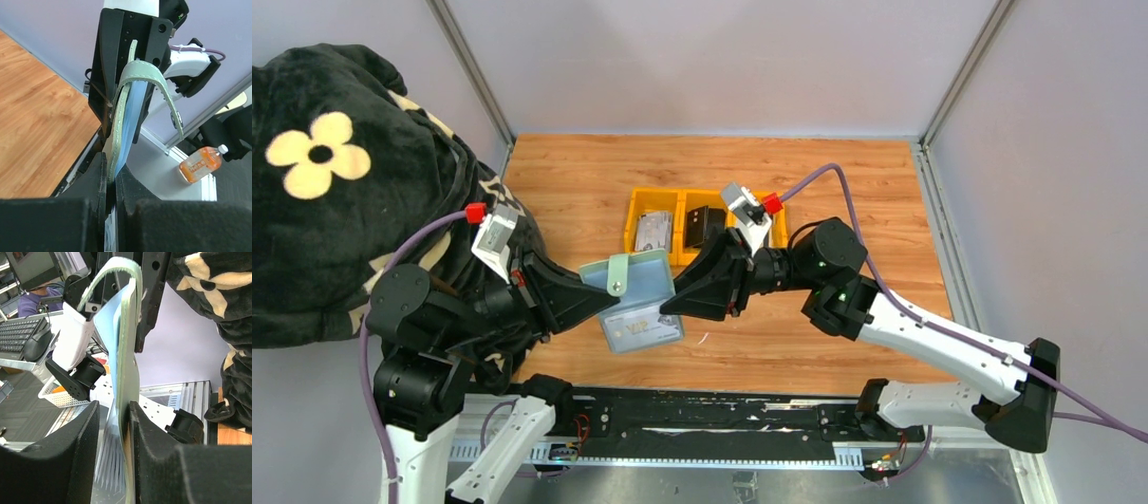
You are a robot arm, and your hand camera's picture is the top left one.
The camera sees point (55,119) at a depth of 73.4 cm.
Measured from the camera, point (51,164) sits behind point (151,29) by 40.6 cm.
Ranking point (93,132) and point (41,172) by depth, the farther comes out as point (93,132).
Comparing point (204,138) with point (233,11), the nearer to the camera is point (233,11).
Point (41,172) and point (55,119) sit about 20.5 cm from each other.
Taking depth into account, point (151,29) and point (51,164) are 50.9 cm apart.
